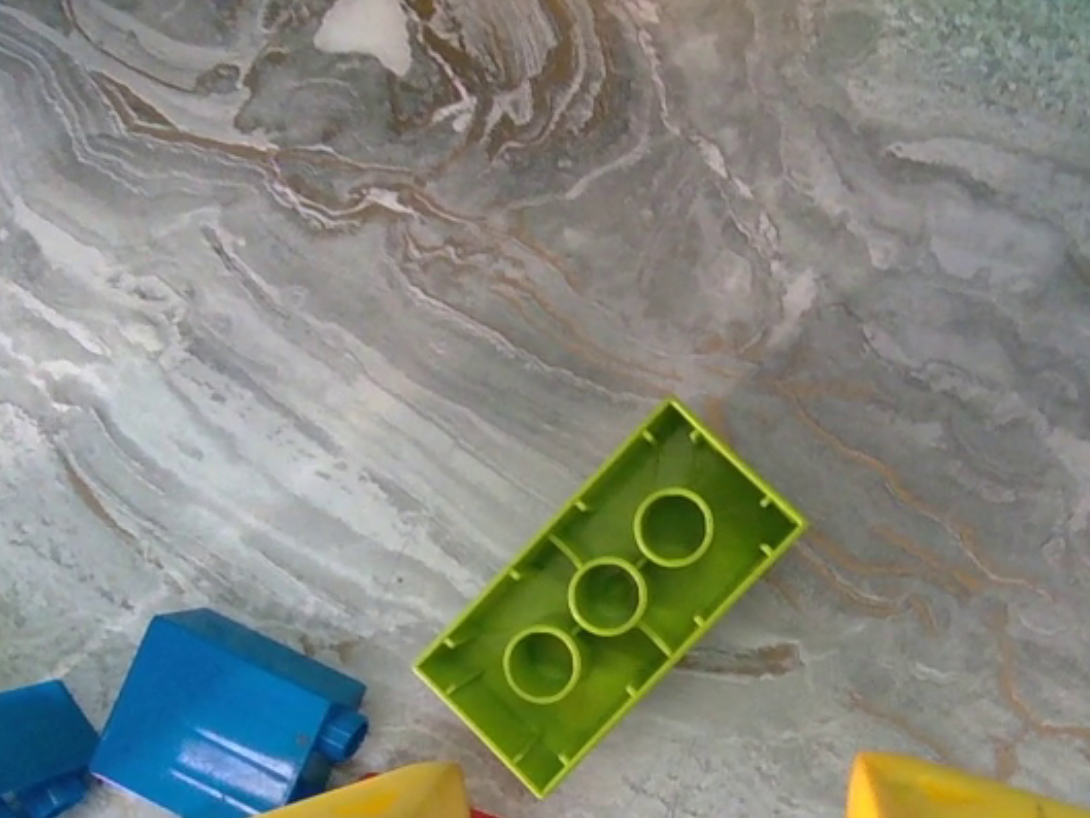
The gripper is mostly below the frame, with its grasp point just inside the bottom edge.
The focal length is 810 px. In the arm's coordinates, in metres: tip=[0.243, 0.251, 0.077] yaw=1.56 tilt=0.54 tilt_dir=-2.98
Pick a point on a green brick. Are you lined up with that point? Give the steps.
Green brick: pixel (608, 594)
Spot straight below the gripper: (690, 706)
Offset right in the image ≈ -0.012 m
Offset up in the image ≈ 0.023 m
Image right, in the arm's axes = (cos(yaw), sin(yaw)) = (cos(1.56), sin(1.56)) = (0.011, 1.000)
Image up, in the arm's axes = (-sin(yaw), cos(yaw)) = (-1.000, 0.011)
Move = offset right × image right + offset up × image up = -0.012 × (0.011, 1.000) + 0.023 × (-1.000, 0.011) = (-0.023, -0.012) m
Target = tip + move = (0.243, 0.251) + (-0.023, -0.012) = (0.220, 0.239) m
Length of the move = √((-0.023)² + (-0.012)²) = 0.026 m
Lined up (within 0.02 m)? 0.026 ≥ 0.02, so no
